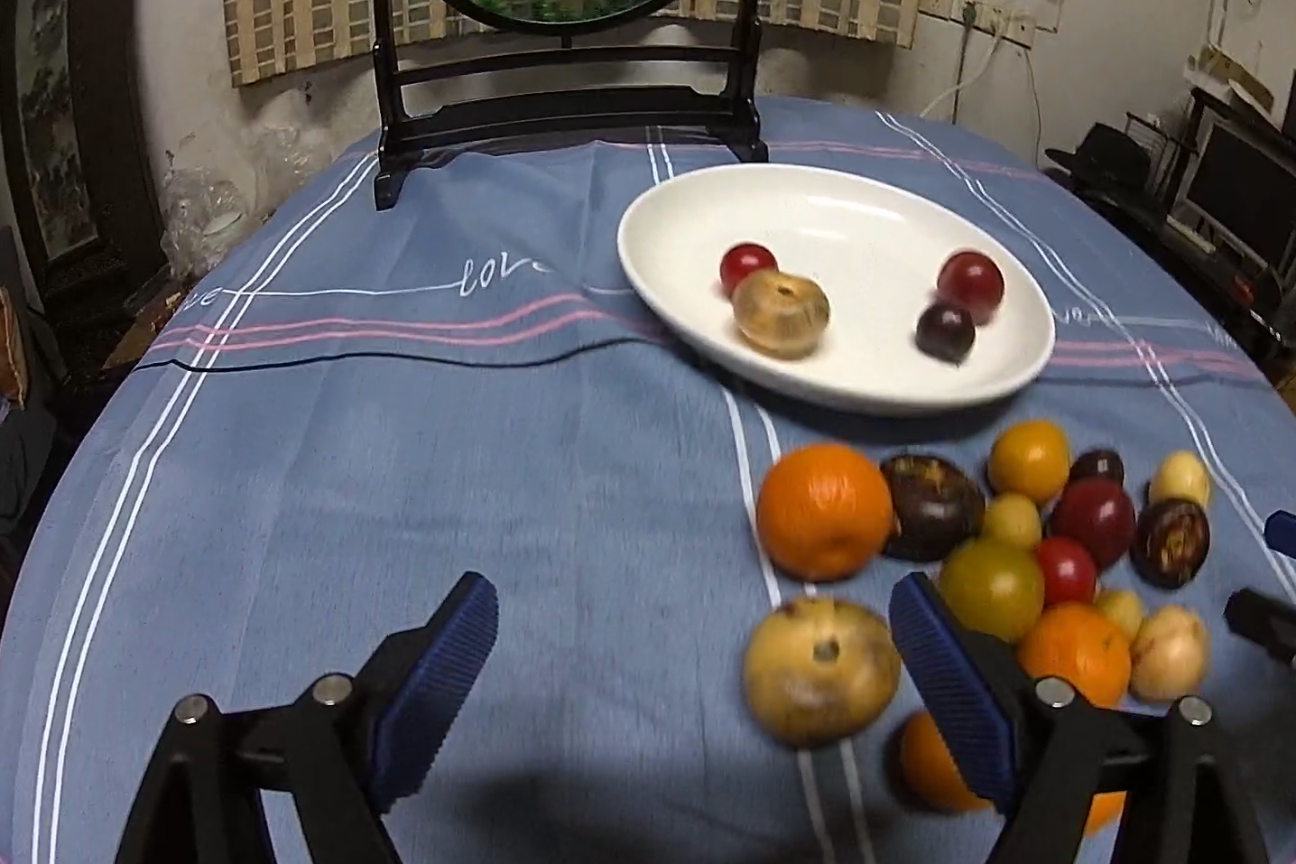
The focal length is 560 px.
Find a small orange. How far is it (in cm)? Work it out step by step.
Pixel: (824, 502)
Edges: (756, 512), (893, 512)
Size in the image = 893 - 756 = 137 px
Real size ≈ 4.4 cm
Depth = focal length × real size / size in the image = 560 × 4.4 / 137 = 18.0 cm
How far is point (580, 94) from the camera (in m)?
0.449
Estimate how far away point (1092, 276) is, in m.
0.368
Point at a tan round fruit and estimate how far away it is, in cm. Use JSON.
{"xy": [819, 665], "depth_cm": 13.4}
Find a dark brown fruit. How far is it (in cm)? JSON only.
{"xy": [939, 502], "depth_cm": 18.5}
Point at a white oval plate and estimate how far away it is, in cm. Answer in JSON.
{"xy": [869, 242], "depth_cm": 35.8}
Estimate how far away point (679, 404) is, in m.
0.232
